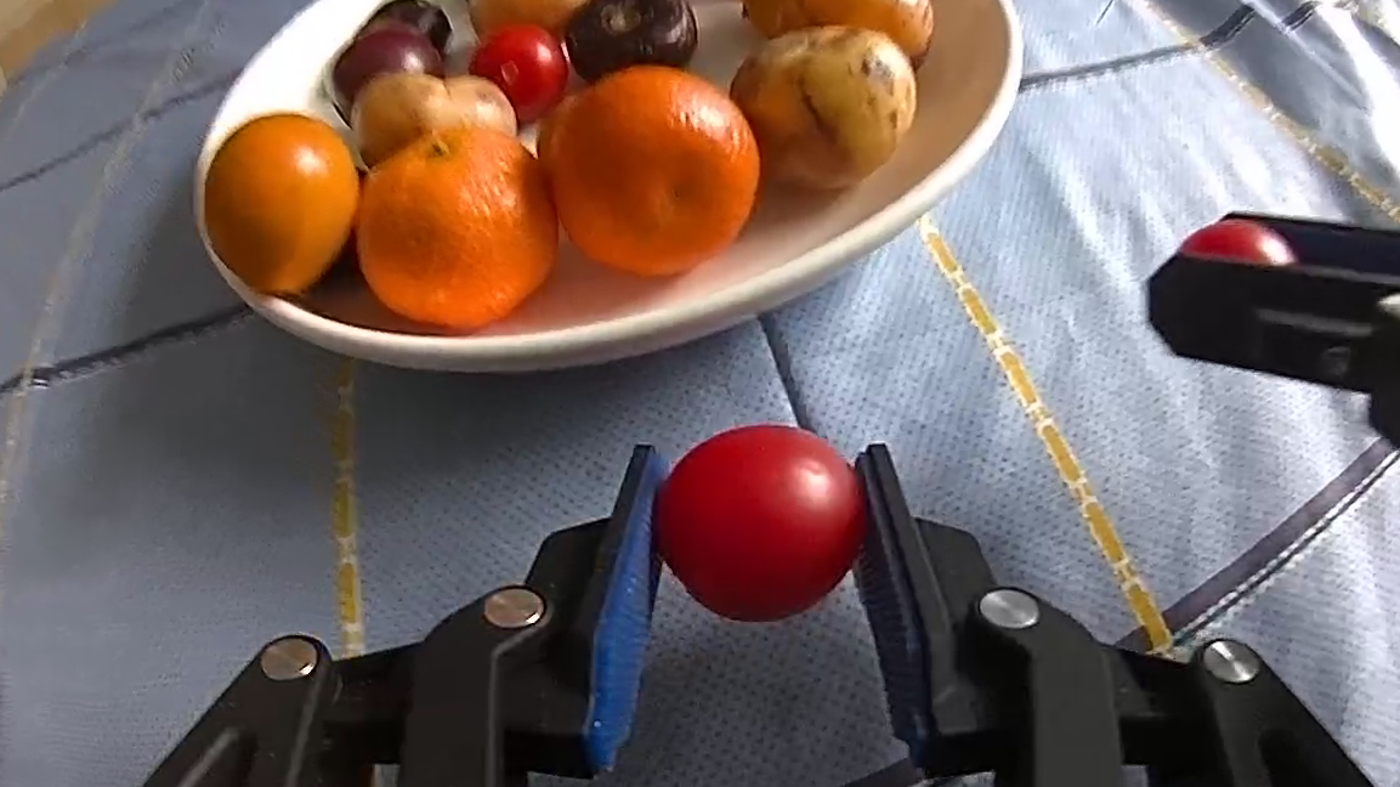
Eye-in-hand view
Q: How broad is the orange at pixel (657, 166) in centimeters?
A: 4.3
